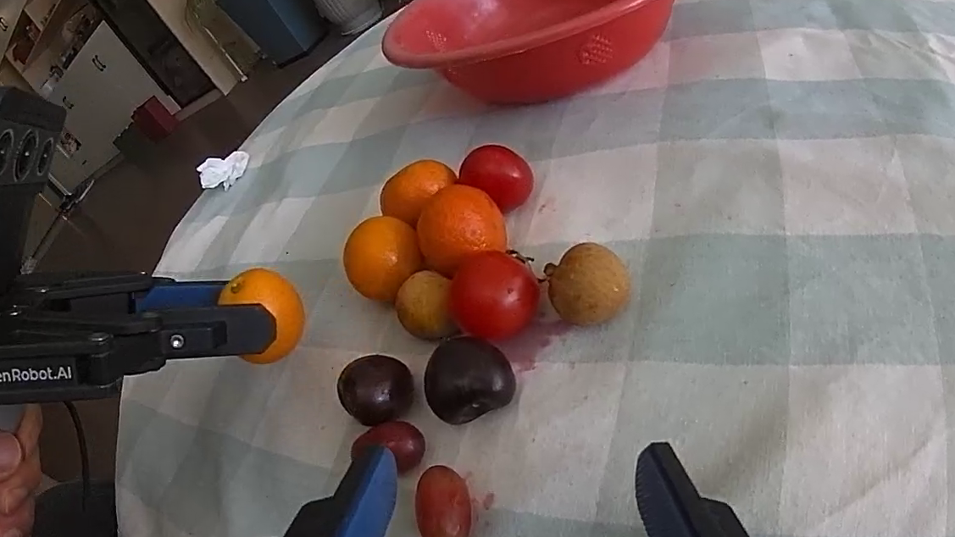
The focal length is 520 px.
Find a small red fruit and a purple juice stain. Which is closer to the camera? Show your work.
Small red fruit: pixel (443, 507), depth ≈ 15.1 cm
Purple juice stain: pixel (535, 348), depth ≈ 18.7 cm
Compare the depths: 15.1 < 18.7
Closer: small red fruit
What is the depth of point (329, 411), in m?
0.209
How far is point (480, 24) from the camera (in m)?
0.329
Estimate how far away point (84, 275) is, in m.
0.179
